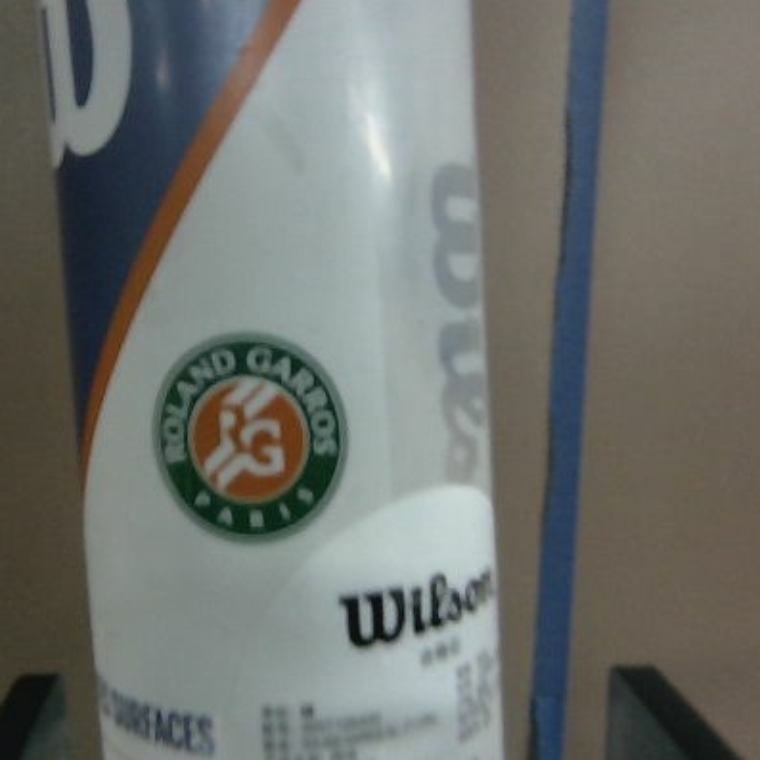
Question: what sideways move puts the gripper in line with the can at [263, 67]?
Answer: Maybe 1.2cm left.

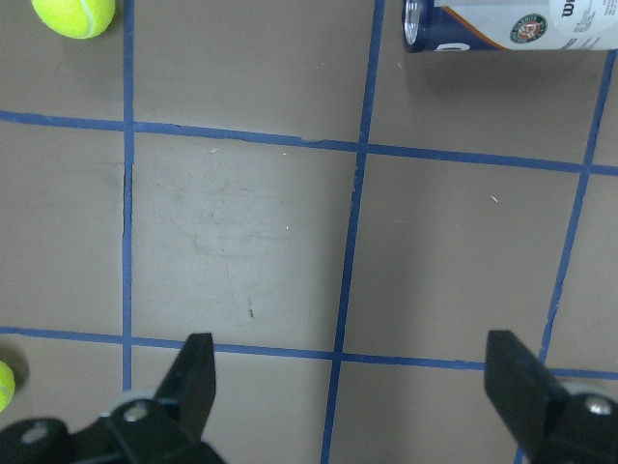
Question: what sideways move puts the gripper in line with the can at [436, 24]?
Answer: Maybe 8.4cm right.

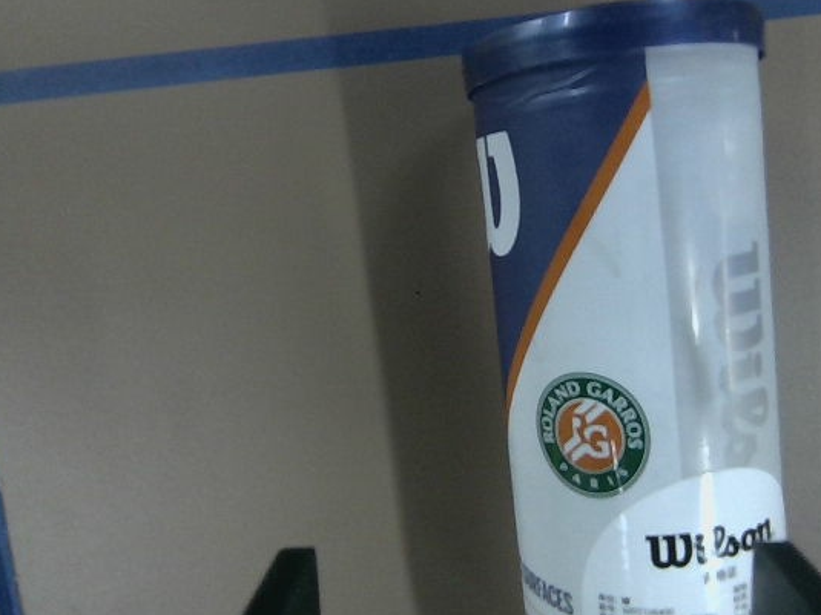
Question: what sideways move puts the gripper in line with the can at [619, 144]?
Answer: Maybe 2.0cm right.

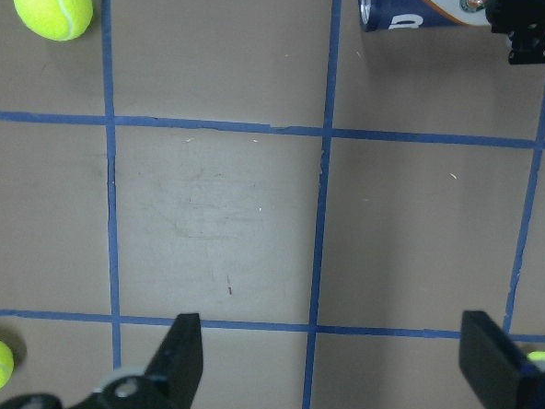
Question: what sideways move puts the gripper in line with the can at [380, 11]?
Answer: Maybe 5.6cm right.

